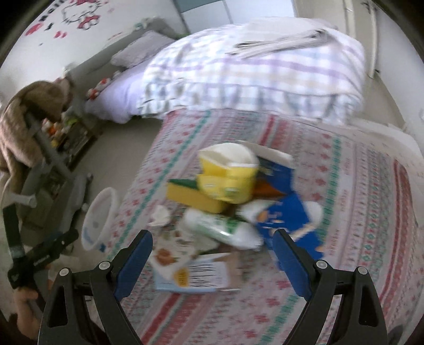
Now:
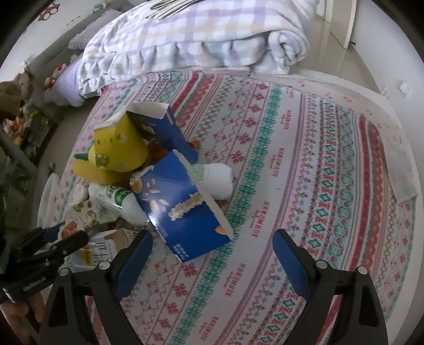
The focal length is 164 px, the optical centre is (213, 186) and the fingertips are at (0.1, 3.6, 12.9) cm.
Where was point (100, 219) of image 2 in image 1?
[195, 246]
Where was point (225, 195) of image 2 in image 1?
[317, 226]
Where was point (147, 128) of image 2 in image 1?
[263, 169]
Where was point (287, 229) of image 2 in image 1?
[350, 249]
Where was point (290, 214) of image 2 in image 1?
[351, 238]
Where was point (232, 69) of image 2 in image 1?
[305, 118]
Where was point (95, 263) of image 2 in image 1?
[193, 283]
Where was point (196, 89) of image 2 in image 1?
[276, 133]
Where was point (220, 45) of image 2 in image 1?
[298, 97]
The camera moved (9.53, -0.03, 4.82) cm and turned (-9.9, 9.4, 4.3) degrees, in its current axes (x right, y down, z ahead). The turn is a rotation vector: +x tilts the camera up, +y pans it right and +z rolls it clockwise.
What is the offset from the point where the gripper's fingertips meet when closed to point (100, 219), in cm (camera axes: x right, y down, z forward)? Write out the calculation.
Match in image 1: (195, 246)
Lens distortion: too large to triangulate
Depth ≈ 17.8 cm
Right of the camera ≈ -15.0 cm
Down from the camera ≈ 4.3 cm
Offset = (right, down, depth) - fingertips = (-15.0, 4.3, 17.8) - (0.1, 3.6, 12.9) = (-15.1, 0.7, 4.9) cm
If I closed now, would that point be between the fingertips? no
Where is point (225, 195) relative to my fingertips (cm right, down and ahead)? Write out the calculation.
Match in image 1: (317, 226)
Lens distortion: too large to triangulate
Depth ≈ 15.8 cm
Right of the camera = (x - centre x) × depth / focal length = (225 - 213) × 15.8 / 164 = 1.2 cm
Down from the camera = (y - centre y) × depth / focal length = (195 - 186) × 15.8 / 164 = 0.9 cm
Offset = (right, down, depth) - fingertips = (1.2, 0.9, 15.8) - (0.1, 3.6, 12.9) = (1.1, -2.7, 2.9) cm
If I closed now, would that point be between the fingertips? no
